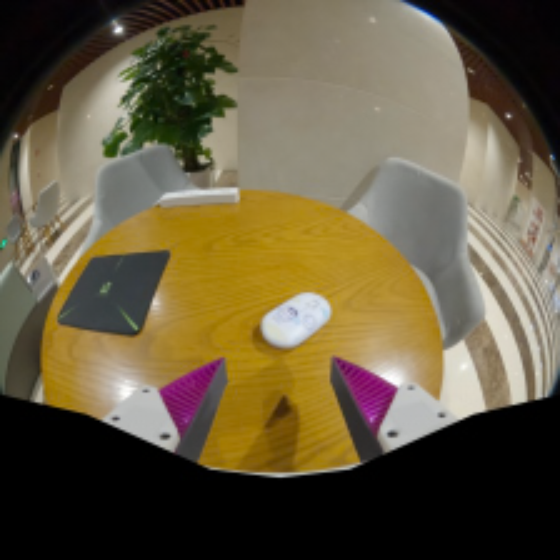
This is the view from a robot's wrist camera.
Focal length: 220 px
(1) How wide should I open the fingers to get around the white mouse?
Options: 17 centimetres | 32 centimetres | 5 centimetres | 9 centimetres
Solution: 5 centimetres
(2) What depth does the camera see the white mouse at?
Options: 27 centimetres | 6 centimetres | 3 centimetres | 13 centimetres
Solution: 27 centimetres
